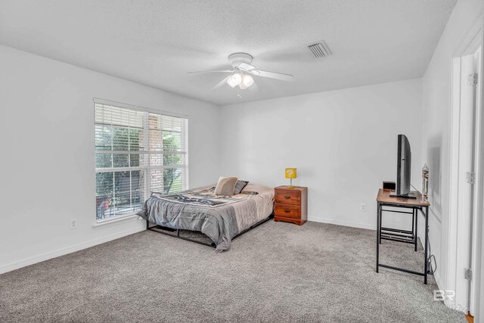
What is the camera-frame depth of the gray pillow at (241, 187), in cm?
489.5
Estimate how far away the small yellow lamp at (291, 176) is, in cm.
472.3
